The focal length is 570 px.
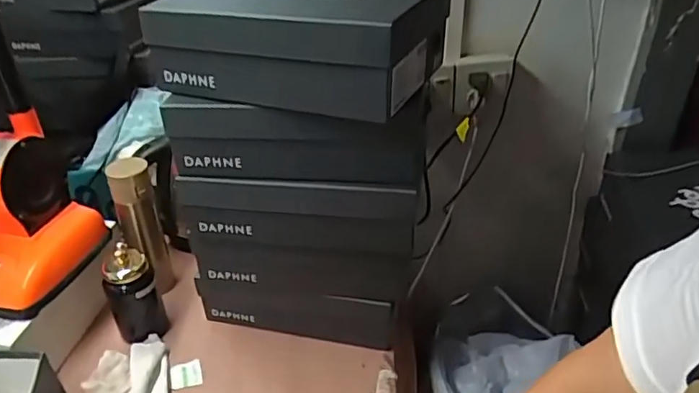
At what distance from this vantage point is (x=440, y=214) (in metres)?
0.995

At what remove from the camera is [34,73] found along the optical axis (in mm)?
1173

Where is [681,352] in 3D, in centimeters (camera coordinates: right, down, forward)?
(15.9, 7.6, 29.4)

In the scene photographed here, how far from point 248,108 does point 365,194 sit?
166 millimetres

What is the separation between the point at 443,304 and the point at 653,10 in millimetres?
553

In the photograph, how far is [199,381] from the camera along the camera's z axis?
0.786 metres

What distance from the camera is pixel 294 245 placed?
0.734 meters

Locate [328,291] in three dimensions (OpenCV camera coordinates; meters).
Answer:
(-0.030, 0.131, 0.783)

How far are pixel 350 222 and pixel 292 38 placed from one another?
232 mm

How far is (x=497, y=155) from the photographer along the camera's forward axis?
0.986 m

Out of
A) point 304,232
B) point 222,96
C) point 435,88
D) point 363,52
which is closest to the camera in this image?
point 363,52

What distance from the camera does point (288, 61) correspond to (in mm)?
583

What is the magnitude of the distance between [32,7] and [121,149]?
0.337 m

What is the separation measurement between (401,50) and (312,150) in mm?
149

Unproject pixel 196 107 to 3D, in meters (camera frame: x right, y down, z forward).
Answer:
(-0.179, -0.103, 0.658)

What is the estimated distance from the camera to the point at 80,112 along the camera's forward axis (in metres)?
1.046

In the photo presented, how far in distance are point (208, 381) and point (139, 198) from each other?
0.294 meters

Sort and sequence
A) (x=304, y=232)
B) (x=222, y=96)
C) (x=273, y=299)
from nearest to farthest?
1. (x=222, y=96)
2. (x=304, y=232)
3. (x=273, y=299)

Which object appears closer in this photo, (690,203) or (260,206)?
(260,206)

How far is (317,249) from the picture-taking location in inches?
28.71

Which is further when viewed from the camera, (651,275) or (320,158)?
(320,158)

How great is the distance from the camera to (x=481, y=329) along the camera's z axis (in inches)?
42.47

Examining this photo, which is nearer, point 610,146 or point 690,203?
point 690,203
